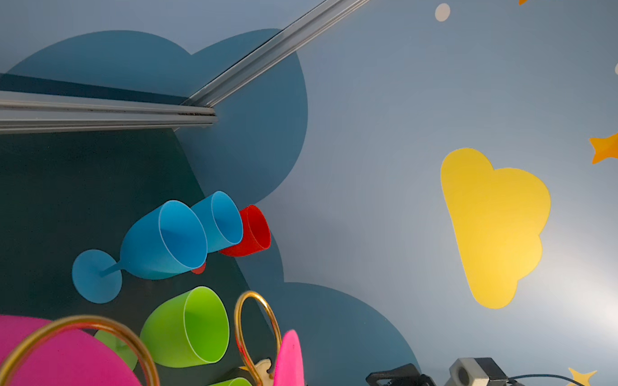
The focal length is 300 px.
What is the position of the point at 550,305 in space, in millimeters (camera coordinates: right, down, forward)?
(527, 238, 725)

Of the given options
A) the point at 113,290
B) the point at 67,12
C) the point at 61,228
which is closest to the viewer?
the point at 67,12

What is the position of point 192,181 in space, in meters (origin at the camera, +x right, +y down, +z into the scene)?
(-0.280, -0.022, 0.701)

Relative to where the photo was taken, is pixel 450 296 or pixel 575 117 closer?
pixel 575 117

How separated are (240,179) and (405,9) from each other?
0.464m

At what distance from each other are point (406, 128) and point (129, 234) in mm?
568

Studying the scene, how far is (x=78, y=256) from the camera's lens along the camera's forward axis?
0.364m

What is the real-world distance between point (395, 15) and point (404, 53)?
0.065m

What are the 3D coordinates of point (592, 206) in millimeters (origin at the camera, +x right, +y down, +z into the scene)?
(540, 34, 677)

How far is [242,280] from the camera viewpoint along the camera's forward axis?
74.6cm

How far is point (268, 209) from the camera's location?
77.6 centimetres

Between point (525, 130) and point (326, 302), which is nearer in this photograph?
point (525, 130)

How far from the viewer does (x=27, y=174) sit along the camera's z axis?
0.346 m

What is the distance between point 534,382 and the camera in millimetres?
766

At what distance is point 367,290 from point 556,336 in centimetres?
42.0

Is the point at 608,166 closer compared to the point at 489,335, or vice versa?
the point at 608,166

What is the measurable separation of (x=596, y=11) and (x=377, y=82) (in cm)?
33.8

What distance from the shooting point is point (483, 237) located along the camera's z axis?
71.6 cm

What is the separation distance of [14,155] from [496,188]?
0.821 m

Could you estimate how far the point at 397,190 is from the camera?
0.721 meters

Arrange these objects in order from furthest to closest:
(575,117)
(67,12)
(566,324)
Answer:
(566,324) > (575,117) > (67,12)

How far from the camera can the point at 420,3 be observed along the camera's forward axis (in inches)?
25.60

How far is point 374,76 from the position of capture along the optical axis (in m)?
0.684
